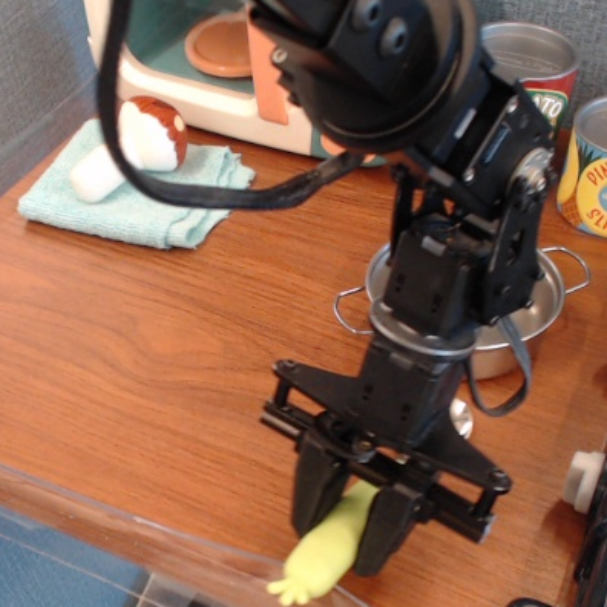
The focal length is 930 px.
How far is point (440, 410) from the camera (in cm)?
36.2
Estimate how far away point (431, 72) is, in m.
0.220
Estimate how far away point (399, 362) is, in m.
0.335
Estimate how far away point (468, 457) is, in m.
0.350
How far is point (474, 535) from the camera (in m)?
0.353
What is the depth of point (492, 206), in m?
0.286
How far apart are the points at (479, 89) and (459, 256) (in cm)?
6.5
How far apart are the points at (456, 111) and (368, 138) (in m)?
0.023
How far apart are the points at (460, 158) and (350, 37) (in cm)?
7.9
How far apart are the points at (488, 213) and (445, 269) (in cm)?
2.9
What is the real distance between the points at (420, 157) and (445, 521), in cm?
15.8
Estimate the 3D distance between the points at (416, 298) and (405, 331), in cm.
1.3
